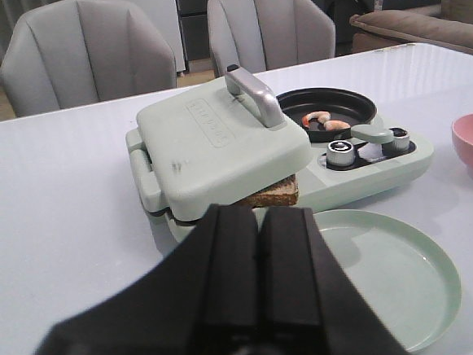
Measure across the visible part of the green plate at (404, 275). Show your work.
Physical size ≈ 15.6 cm
Opposite edges: (355, 210), (445, 330)
Size in the image = √((445 - 355)² + (330 - 210)²) = 150 px
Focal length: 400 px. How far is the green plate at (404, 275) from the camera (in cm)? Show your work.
Distance from the camera = focal length × physical size / size in the image = 400 × 15.6 / 150 = 41.6 cm
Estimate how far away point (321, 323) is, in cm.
7.0
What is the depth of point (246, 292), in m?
0.08
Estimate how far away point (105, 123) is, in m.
0.79
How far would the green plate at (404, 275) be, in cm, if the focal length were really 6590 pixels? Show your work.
Distance from the camera = focal length × physical size / size in the image = 6590 × 15.6 / 150 = 685.4 cm
